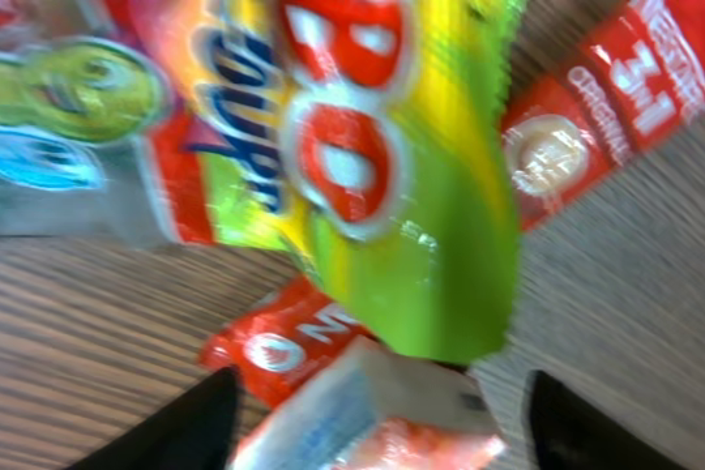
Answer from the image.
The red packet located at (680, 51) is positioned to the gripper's right.
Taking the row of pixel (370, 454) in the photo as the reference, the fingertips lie above it.
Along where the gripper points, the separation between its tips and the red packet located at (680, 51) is 2.8 centimeters.
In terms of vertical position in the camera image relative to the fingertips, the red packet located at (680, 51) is further up.
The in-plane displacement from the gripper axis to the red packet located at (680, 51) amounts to 6.5 centimeters right and 6.9 centimeters up.
